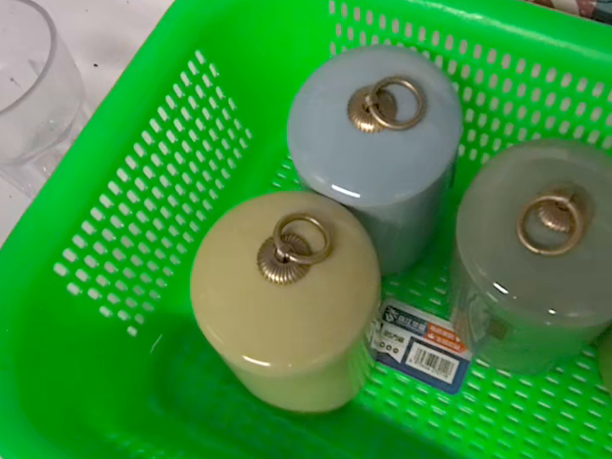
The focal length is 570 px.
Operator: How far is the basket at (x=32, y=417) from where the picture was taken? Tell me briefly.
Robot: The basket at (x=32, y=417) sits 217 millimetres from the camera.
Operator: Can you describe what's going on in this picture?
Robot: A bright green plastic basket with slotted holes holds glossy round containers in pale yellow, light blue and grey-green, each topped with a brass-coloured ring. A printed label with a barcode lies in the basket between them. Part of a clear glass or plastic vessel sits on a white surface outside the basket at the upper left.
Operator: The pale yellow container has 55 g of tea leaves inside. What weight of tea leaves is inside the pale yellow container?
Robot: The pale yellow container has 55 g of tea leaves inside.
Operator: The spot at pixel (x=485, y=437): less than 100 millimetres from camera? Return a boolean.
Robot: false
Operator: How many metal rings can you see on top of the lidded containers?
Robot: There are three metal rings, one on each lid.
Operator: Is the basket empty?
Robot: No, the basket is holding several things.
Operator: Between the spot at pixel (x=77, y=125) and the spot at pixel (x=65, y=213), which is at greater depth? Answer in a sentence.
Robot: Seen from the camera, of the spot at pixel (x=77, y=125) and the spot at pixel (x=65, y=213) the further one is the spot at pixel (x=77, y=125).
